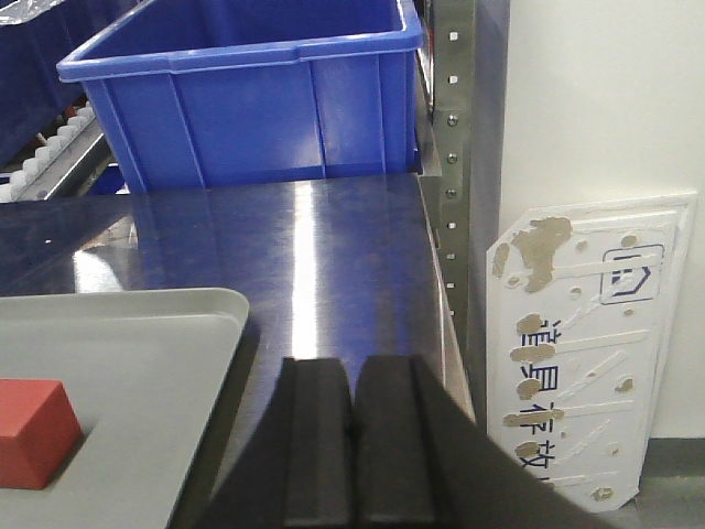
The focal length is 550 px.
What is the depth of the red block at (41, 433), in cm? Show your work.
Physical span ≈ 5.1 cm
Endpoints: (41, 379), (41, 488)
Span in the image = 488 − 379 = 109 px
Distance = focal length × physical span / span in the image = 550 × 5.1 / 109 = 25.7 cm
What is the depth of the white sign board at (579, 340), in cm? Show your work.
Physical span ≈ 31.2 cm
Endpoints: (487, 322), (664, 357)
Span in the image = √((664 − 487)² + (357 − 322)²) = 180 px
Distance = focal length × physical span / span in the image = 550 × 31.2 / 180 = 95.3 cm
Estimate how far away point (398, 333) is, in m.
0.342
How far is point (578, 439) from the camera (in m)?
0.977
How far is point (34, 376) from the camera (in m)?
0.336
